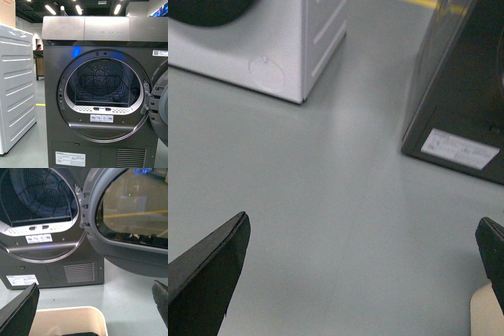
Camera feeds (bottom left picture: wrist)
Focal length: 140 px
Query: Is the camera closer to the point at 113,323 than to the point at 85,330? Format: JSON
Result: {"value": false}
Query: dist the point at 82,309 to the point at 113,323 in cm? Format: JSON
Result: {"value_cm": 26.0}
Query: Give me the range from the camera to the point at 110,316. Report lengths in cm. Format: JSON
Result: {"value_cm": 65.2}
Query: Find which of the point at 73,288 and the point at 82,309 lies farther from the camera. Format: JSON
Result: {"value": "point at 73,288"}
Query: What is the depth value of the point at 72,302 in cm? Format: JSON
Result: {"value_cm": 73.5}
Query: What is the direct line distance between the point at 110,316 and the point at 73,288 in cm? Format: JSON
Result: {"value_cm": 26.0}
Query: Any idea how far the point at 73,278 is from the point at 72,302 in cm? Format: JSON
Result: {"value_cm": 12.4}
